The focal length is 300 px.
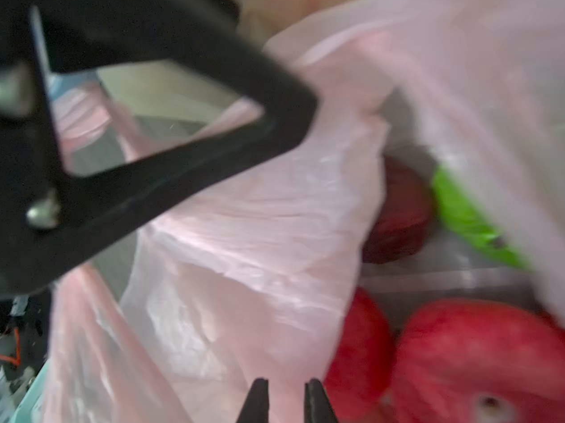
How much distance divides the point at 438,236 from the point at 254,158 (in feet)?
0.404

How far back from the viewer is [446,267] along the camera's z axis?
0.154 m

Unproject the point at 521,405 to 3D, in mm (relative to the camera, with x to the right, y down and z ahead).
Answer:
(81, 61, 96)

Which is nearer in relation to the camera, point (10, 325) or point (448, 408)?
point (448, 408)

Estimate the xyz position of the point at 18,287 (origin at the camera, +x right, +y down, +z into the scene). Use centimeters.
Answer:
(-4.9, 1.3, 5.7)

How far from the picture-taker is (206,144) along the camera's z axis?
2.84 inches

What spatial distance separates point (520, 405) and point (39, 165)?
14.5 centimetres

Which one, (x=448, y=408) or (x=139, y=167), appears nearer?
(x=139, y=167)

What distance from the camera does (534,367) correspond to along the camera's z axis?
95mm

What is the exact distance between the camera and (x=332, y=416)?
0.241ft

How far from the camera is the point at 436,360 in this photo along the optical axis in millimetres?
105

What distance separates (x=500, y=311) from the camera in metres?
0.104

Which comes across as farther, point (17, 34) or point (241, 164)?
point (241, 164)

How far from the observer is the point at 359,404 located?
0.130 meters

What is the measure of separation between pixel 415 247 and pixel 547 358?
64mm

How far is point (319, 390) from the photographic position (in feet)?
0.274

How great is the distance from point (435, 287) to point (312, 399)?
10.6 cm

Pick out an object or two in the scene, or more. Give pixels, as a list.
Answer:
- green fruit (467, 210)
